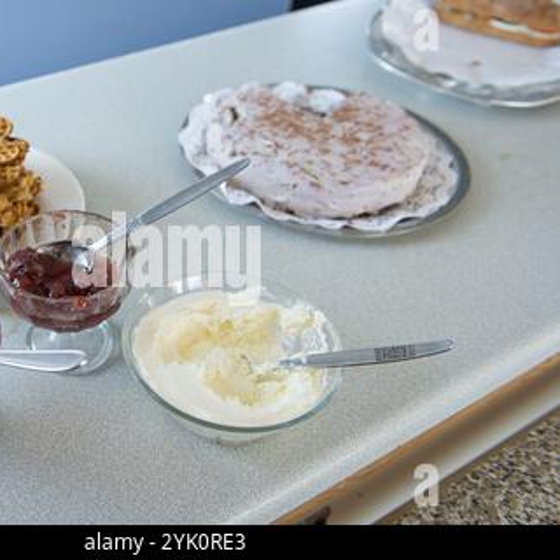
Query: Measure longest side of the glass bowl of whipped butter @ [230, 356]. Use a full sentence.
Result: Measured end to end, the glass bowl of whipped butter @ [230, 356] is approximately 17.6 centimeters.
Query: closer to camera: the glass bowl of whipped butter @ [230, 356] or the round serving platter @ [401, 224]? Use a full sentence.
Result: Of the glass bowl of whipped butter @ [230, 356] and the round serving platter @ [401, 224], the camera is closer to the glass bowl of whipped butter.
